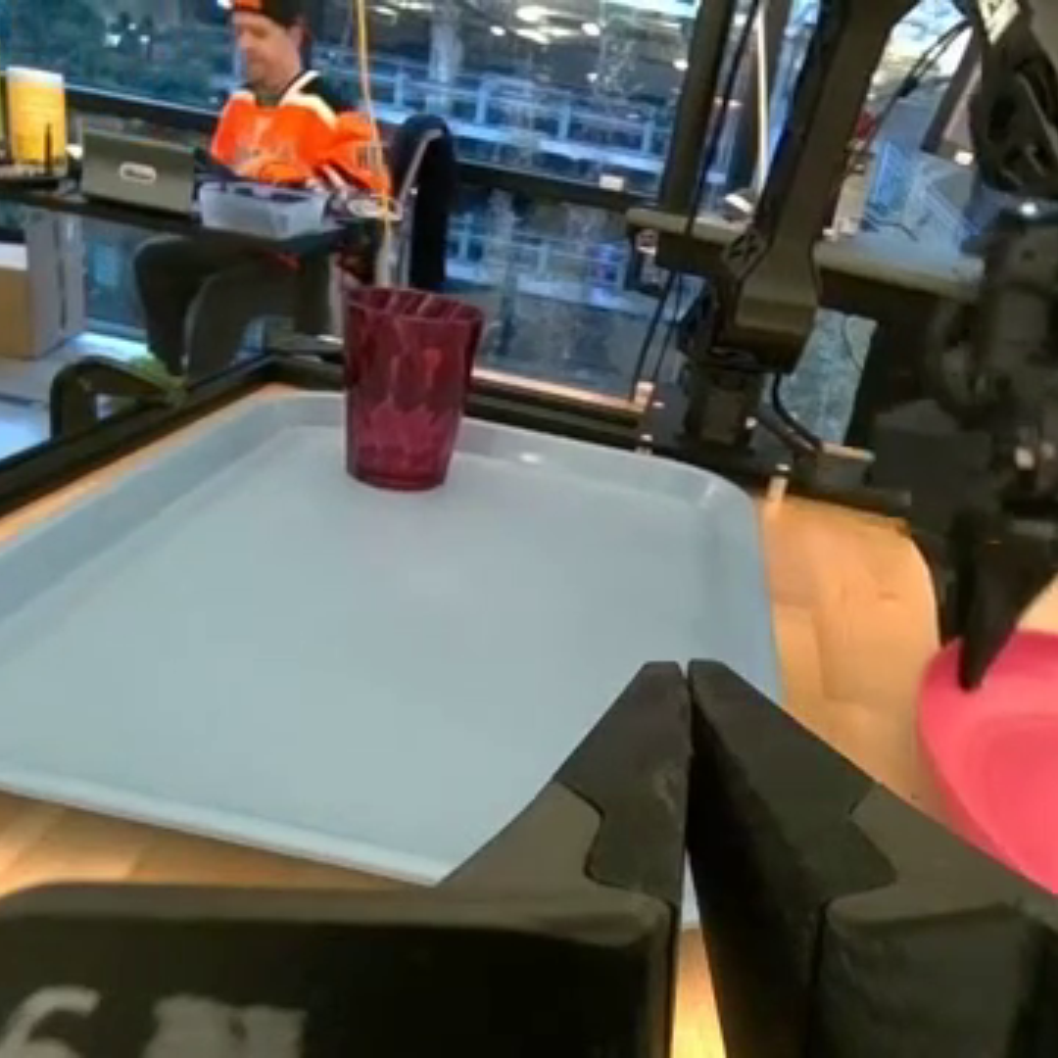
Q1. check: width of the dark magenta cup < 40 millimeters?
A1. nope

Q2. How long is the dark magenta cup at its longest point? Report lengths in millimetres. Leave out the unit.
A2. 130

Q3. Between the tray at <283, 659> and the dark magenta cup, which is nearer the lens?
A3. tray

